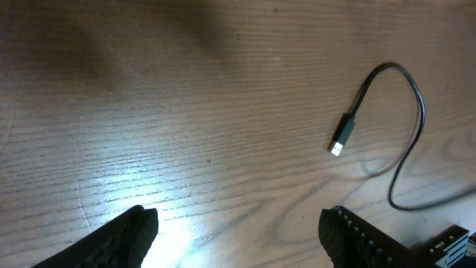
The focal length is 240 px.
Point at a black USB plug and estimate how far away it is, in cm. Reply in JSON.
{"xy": [346, 126], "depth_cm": 24.9}
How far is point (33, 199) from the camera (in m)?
0.142
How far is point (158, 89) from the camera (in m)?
0.161
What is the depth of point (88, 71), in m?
0.140
